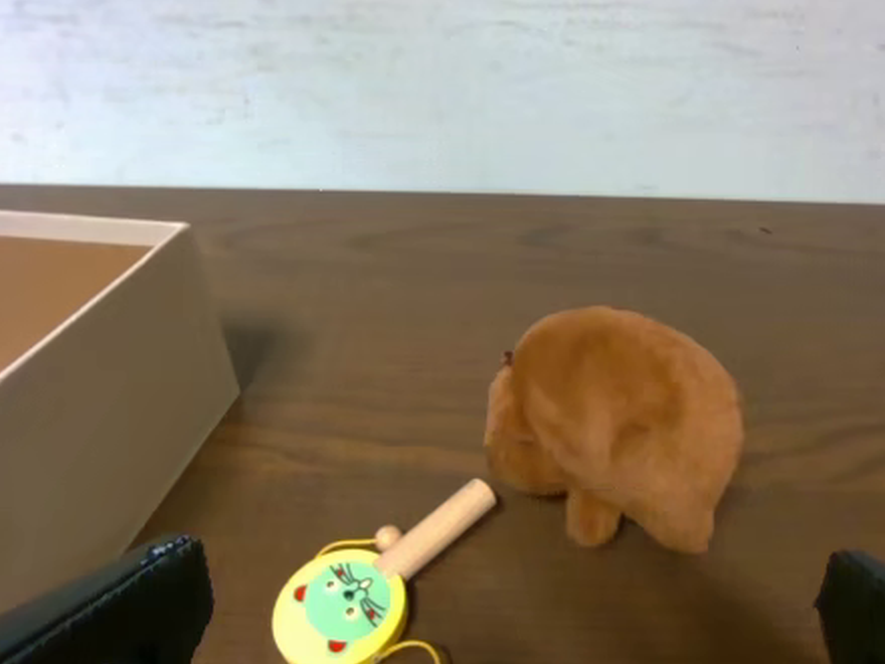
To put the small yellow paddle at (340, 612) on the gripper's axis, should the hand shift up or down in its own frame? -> Down.
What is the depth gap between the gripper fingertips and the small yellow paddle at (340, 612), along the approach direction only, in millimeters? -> ~107 mm.
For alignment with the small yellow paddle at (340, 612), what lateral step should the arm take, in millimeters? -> Left 63 mm.
